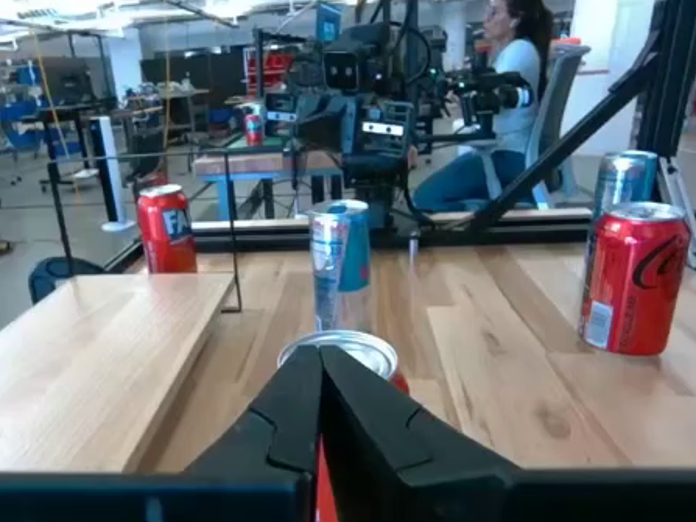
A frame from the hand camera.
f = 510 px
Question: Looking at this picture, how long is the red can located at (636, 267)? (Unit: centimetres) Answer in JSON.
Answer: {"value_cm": 12.3}

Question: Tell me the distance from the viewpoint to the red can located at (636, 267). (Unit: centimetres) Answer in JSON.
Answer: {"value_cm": 38.8}

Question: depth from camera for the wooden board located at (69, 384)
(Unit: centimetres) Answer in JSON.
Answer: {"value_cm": 37.2}

